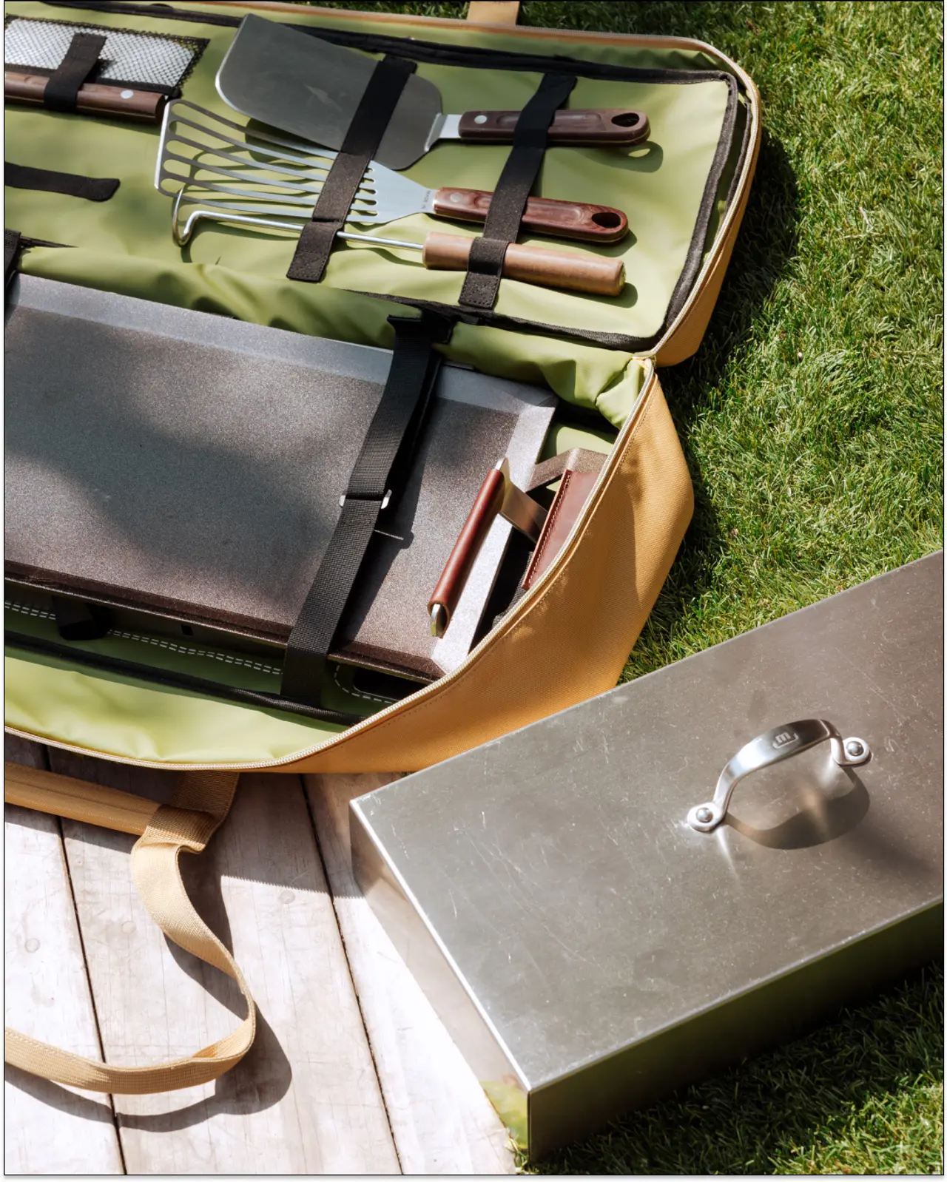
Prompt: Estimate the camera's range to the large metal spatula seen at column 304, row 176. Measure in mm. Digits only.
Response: 1231

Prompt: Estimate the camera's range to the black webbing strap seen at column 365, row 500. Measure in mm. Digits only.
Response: 1075

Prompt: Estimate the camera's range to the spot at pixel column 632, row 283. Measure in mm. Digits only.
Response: 1173

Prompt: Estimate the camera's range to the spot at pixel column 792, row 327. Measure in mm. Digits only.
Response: 1215

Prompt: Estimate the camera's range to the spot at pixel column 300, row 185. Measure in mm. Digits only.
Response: 1235

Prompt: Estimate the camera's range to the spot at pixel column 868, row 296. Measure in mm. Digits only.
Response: 1219

